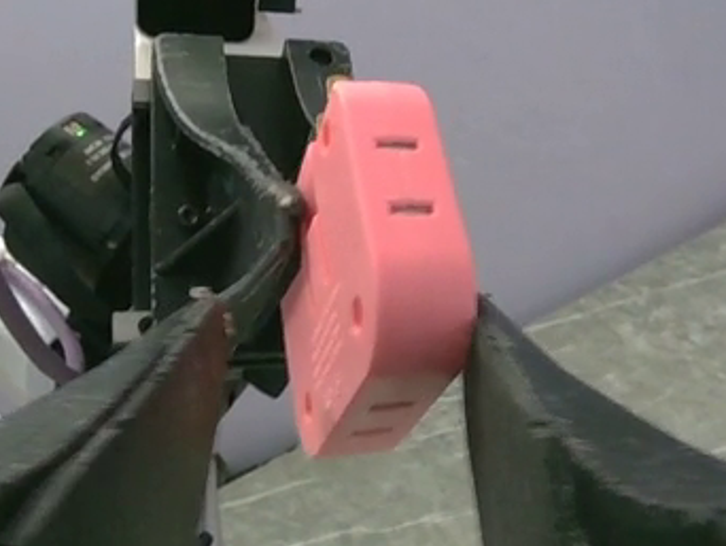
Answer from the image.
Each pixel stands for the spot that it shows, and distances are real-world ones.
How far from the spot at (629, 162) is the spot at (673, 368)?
It comes to 26.2 cm.
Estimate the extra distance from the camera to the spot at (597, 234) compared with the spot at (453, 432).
I'd say 14.1 cm.
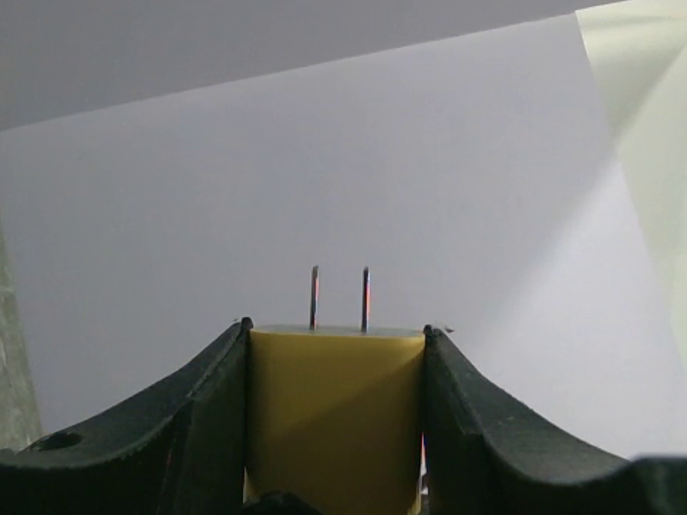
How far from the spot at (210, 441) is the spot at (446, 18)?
It comes to 82.2 cm.
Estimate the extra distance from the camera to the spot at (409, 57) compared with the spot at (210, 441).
I'd say 75.2 cm.
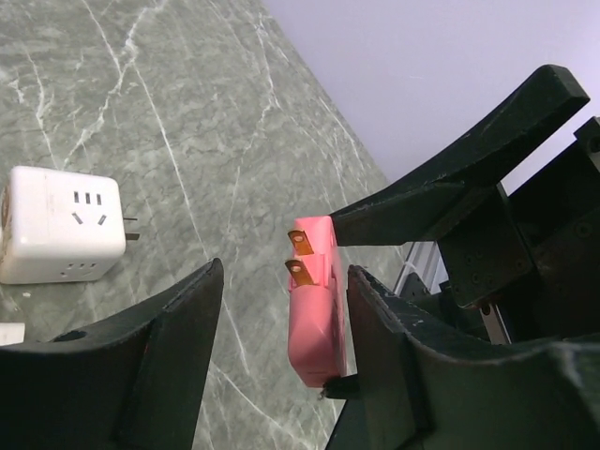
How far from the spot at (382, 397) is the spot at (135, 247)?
It comes to 25.7 cm.
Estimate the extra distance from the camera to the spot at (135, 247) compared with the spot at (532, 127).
I'd say 16.0 cm.
